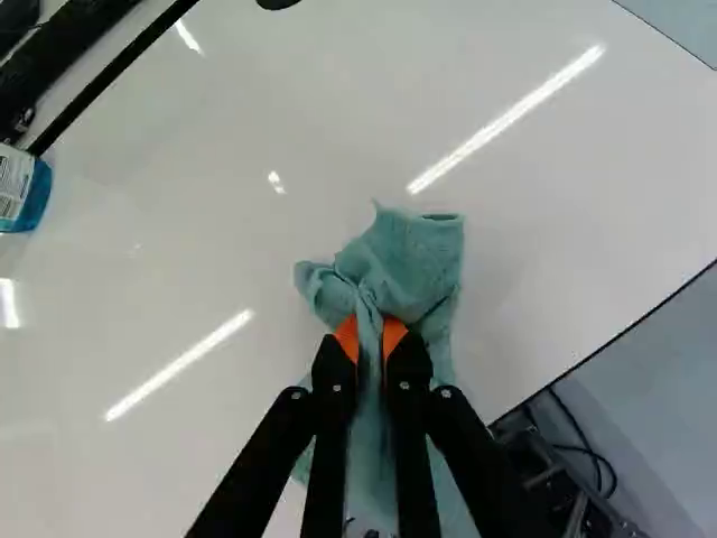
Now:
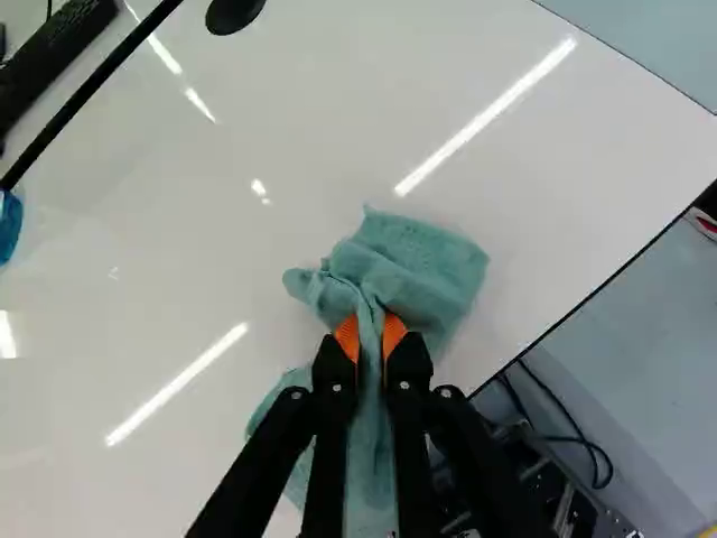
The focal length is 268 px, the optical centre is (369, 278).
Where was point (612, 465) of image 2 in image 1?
[616, 477]
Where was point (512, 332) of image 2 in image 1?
[576, 337]
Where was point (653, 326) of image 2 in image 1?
[670, 342]
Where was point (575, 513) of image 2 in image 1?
[587, 523]
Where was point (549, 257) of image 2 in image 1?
[620, 261]
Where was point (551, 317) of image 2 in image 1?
[619, 324]
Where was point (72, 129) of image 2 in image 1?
[108, 97]
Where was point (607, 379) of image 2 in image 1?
[619, 392]
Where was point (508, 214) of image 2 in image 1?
[577, 213]
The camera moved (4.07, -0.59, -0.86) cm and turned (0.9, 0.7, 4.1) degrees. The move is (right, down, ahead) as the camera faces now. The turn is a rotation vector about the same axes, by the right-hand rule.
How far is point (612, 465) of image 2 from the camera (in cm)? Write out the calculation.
In image 1: (616, 477)
Lens distortion: too large to triangulate
Depth by eye: about 77.2 cm
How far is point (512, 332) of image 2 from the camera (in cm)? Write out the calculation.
In image 1: (576, 337)
Lens distortion: small
With the camera's turn undone = (576, 337) rotated by (-0.9, -0.7, -4.1) degrees = (575, 326)
Shift in x = 575 - 512 = 63 px
Pixels from centre = 575 - 369 = 206 px
Depth = (focal length * move right - pixels from centre * move ahead) / shift = (268 * 4.07 - 206 * (-0.86)) / 63 = (1090.76 - (-177.16)) / 63 = 1267.92 / 63 = 20.1 cm
